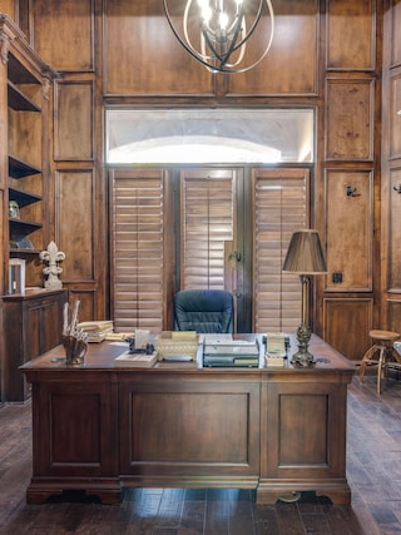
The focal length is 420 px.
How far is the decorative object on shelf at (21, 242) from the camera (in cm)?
450.8
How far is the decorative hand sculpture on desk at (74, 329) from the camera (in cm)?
230.5
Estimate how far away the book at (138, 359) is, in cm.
230.5
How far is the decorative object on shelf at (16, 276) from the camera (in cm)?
399.8
